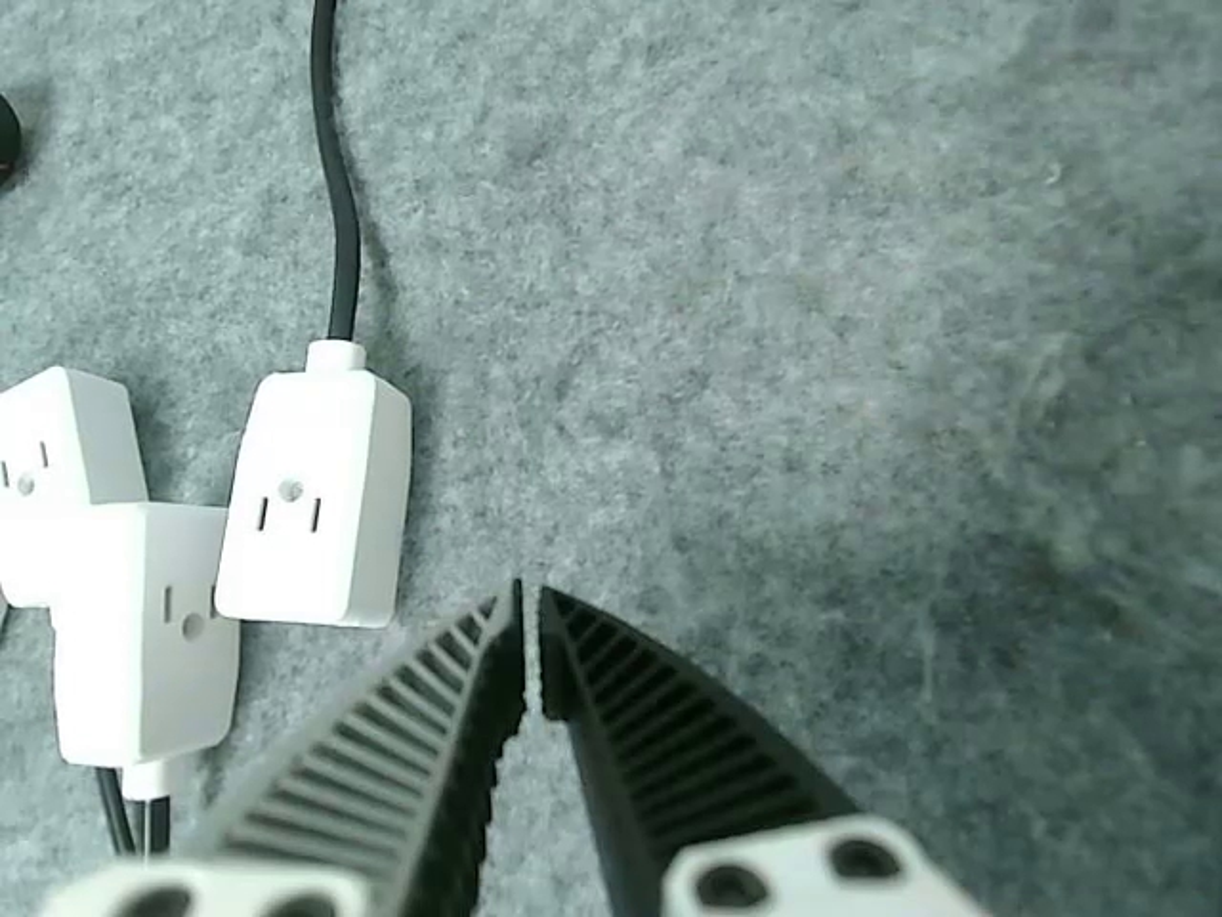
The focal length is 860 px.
Width across the white plug seen at (312, 553), please. Give it in centimeters.
Answer: 3.4 centimeters
What length does the white socket block seen at (146, 650) have? Give it in centimeters.
Answer: 4.8 centimeters
So how long's the white plug seen at (312, 553)? Give it in centimeters.
Answer: 5.7 centimeters
